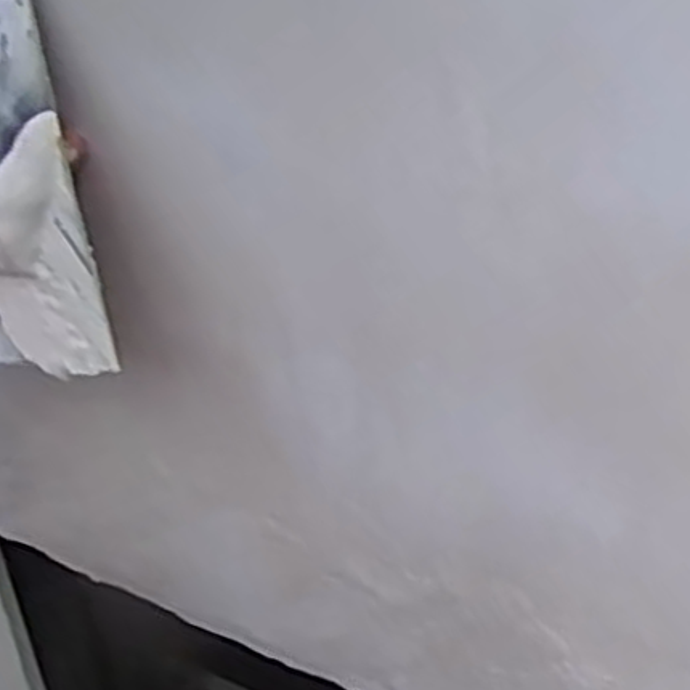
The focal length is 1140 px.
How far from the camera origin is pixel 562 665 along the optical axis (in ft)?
1.603

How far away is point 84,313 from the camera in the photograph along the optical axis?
1.392 feet

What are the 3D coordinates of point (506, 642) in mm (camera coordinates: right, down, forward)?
(71, 131, 498)

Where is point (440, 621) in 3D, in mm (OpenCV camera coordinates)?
(43, 125, 511)

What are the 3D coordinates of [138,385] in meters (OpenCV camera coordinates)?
(-0.100, 0.020, 0.552)

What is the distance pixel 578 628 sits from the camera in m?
0.468

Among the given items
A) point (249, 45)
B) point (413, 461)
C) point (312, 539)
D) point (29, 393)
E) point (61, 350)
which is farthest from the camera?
point (29, 393)

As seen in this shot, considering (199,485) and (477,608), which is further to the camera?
(199,485)

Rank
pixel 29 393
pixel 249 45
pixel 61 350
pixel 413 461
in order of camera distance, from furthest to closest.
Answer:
pixel 29 393 > pixel 413 461 > pixel 61 350 > pixel 249 45

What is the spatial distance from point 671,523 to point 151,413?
0.852 ft

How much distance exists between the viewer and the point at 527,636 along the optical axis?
48.6cm

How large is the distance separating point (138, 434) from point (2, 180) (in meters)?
0.186

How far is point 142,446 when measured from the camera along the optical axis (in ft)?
1.876

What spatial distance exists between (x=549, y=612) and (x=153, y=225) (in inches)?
9.02

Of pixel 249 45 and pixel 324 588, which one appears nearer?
pixel 249 45

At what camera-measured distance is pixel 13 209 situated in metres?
0.418

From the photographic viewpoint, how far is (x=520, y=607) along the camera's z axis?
477mm

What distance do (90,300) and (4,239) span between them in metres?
0.039

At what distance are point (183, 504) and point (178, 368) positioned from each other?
3.16 inches

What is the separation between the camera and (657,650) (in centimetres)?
45.1

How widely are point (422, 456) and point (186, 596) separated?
0.198 metres

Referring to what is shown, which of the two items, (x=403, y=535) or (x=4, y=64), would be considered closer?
(x=4, y=64)

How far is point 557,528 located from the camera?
0.439 metres
